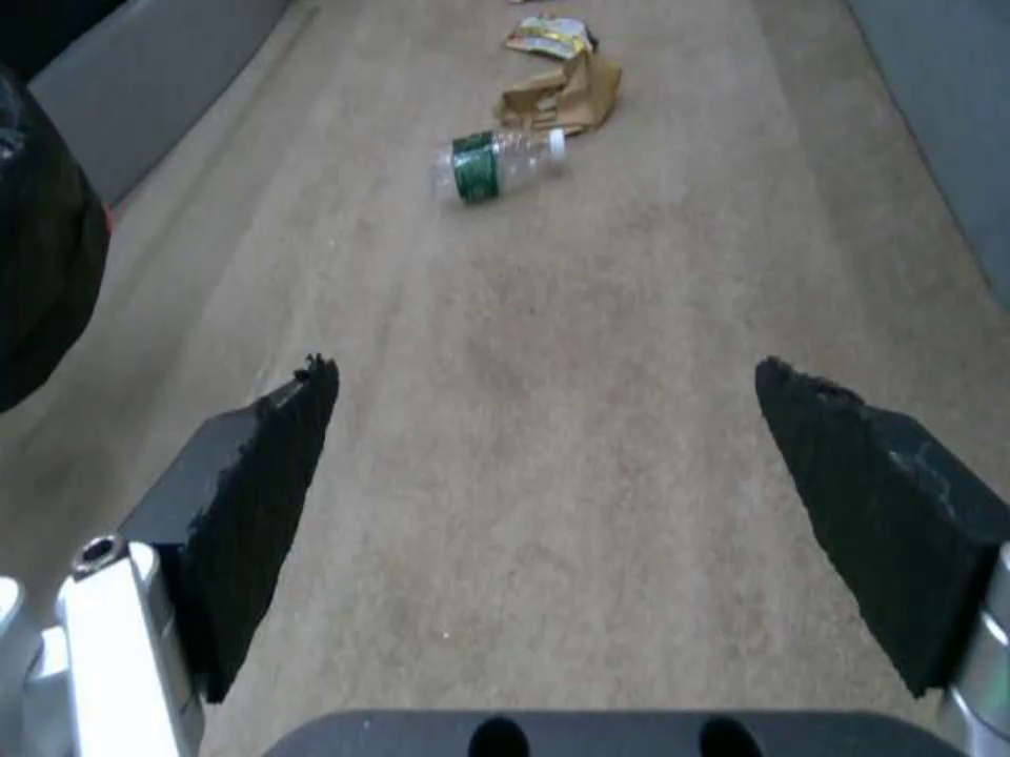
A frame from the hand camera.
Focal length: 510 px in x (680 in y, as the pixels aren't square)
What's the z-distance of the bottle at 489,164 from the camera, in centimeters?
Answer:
~65.1 cm
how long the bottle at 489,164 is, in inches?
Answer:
~7.0 in
